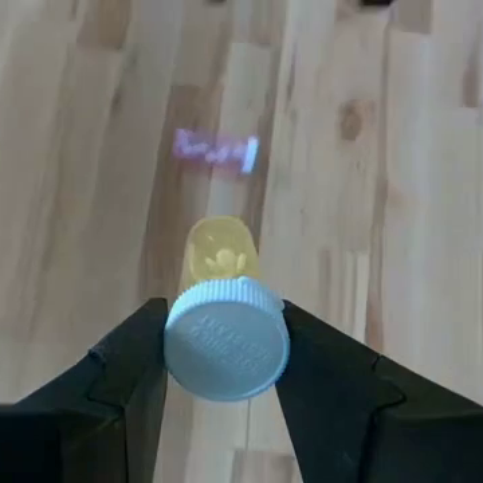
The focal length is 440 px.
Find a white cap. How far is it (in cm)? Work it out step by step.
Position in the image: (227, 346)
Opposite edges: (219, 279), (232, 400)
Size in the image = sqrt((232 - 219)^2 + (400 - 279)^2) = 122 px
Physical size ≈ 2.6 cm
Distance from the camera = focal length * physical size / size in the image = 440 * 2.6 / 122 = 9.4 cm
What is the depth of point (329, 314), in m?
0.331
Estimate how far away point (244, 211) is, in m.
0.342
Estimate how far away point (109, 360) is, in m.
0.072
